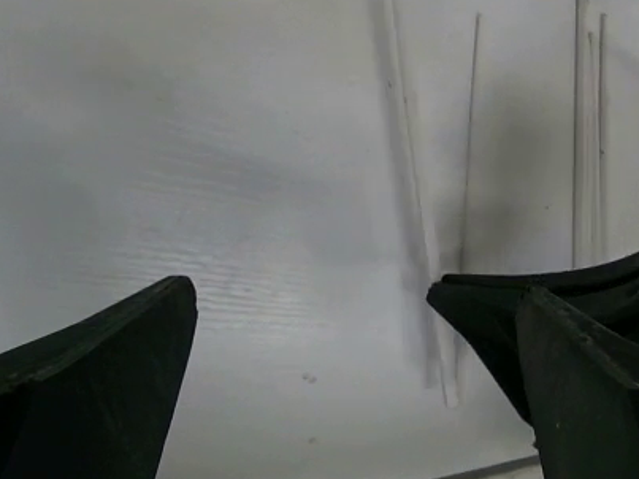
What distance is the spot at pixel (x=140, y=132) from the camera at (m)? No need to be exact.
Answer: 0.23 m.
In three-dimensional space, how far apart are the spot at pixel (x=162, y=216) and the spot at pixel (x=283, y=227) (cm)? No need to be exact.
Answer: About 5 cm apart.
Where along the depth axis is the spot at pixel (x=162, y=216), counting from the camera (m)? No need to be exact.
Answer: About 0.24 m.
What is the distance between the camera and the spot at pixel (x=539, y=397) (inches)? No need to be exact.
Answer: Its depth is about 5 in.
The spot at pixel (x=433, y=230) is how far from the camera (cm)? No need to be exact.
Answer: About 33 cm.
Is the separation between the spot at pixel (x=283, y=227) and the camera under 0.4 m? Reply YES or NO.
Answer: YES.
